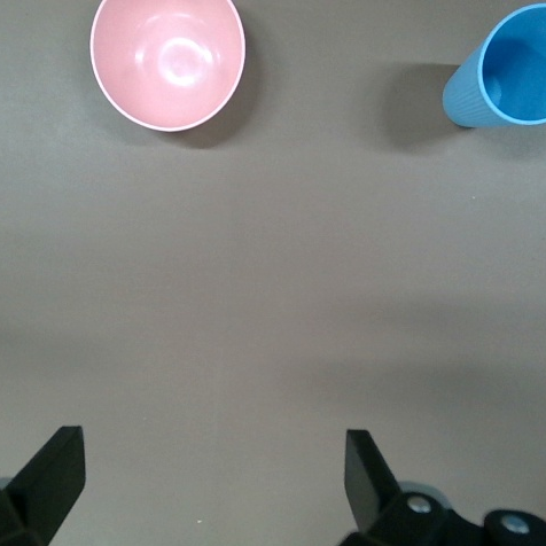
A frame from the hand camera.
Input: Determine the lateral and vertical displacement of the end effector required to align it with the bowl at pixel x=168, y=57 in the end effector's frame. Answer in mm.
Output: 64 mm to the left and 239 mm up
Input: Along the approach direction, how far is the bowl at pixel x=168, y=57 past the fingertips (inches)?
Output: ~11.5 in
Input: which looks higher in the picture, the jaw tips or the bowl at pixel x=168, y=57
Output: the bowl at pixel x=168, y=57
